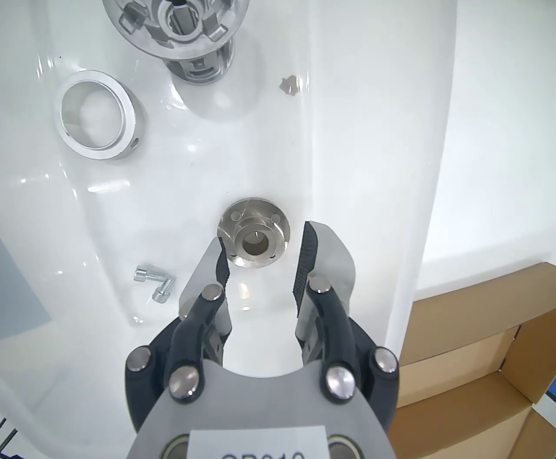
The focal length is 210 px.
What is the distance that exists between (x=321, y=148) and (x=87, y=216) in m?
0.179

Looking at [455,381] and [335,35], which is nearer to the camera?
[335,35]

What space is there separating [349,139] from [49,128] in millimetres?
206

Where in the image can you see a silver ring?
(98,114)

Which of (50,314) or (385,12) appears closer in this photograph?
(385,12)

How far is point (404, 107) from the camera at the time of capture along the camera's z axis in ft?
0.489

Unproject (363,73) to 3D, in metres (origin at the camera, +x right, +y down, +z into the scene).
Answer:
(0.062, -0.105, 0.139)

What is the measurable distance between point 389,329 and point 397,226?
0.376ft

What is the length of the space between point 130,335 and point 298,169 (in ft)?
0.668

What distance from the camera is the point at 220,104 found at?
0.136 metres

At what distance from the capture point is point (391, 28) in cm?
13.1

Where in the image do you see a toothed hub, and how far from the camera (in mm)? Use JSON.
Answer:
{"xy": [183, 25], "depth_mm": 75}

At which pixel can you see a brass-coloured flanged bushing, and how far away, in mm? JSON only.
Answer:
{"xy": [254, 238], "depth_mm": 154}

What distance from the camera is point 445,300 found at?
0.656ft

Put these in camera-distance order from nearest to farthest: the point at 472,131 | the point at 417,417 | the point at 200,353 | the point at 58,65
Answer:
the point at 200,353, the point at 58,65, the point at 472,131, the point at 417,417

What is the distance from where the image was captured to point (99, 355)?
186 mm

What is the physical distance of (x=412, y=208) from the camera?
17.6cm

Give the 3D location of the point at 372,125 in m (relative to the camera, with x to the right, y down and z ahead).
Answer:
(0.072, -0.073, 0.150)

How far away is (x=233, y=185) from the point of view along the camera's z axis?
15.3cm

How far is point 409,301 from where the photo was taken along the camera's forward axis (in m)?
0.207
